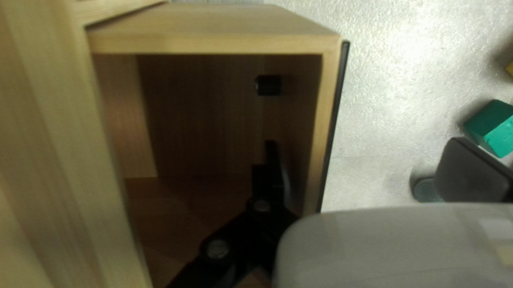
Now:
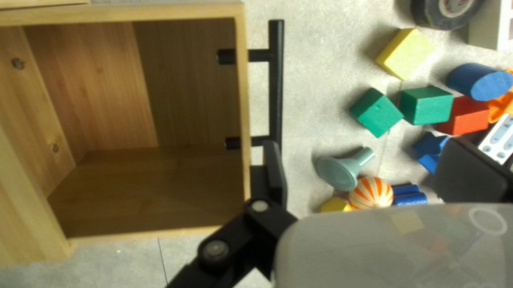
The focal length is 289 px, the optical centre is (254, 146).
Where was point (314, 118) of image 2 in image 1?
[422, 134]
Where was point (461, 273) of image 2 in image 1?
on the gripper
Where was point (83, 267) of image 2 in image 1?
out of view
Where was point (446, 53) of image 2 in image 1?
out of view
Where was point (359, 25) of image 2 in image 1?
[497, 26]
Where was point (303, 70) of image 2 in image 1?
[421, 80]
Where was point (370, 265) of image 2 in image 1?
on the gripper
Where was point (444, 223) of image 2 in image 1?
on the gripper
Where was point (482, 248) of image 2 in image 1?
on the gripper
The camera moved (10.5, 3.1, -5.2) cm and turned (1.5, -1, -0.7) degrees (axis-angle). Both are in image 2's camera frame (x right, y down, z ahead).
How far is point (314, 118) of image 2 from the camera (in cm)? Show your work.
Same point in image 1: (422, 134)
Lens distortion: small
With the camera's turn undone = (422, 134) rotated by (-1.5, 1, 0.7) degrees = (429, 144)
Parallax in x = 429 − 314 = 115 px
Pixels from centre = 429 − 254 = 175 px
Depth = (focal length × move right − pixels from centre × move ahead) / parallax = (289 × 10.5 − 175 × (-5.2)) / 115 = (3034.5 − (-910)) / 115 = 3944.5 / 115 = 34.3 cm
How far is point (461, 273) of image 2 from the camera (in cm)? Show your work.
Same point in image 1: it moves with the camera, so can't triangulate
Depth by eye ≈ 6.4 cm
